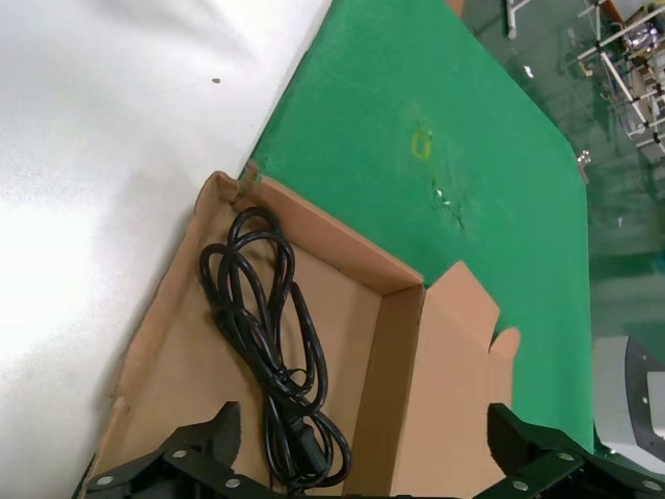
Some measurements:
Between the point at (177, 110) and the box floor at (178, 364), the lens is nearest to the box floor at (178, 364).
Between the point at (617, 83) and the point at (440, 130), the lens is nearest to the point at (440, 130).
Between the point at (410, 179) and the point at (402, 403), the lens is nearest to the point at (402, 403).
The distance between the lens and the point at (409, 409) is 324mm.
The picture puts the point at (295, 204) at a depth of 305mm.
